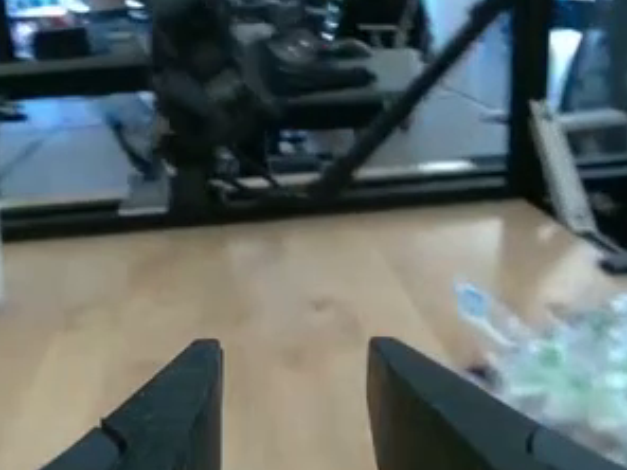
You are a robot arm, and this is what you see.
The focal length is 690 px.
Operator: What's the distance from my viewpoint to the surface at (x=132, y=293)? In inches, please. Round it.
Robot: 23 in.
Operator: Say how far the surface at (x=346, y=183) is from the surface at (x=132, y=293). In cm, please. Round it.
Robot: 28 cm.
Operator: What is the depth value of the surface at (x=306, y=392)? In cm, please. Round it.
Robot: 43 cm.
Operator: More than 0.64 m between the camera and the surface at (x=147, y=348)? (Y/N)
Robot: N.
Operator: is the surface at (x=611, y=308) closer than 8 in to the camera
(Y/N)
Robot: N.
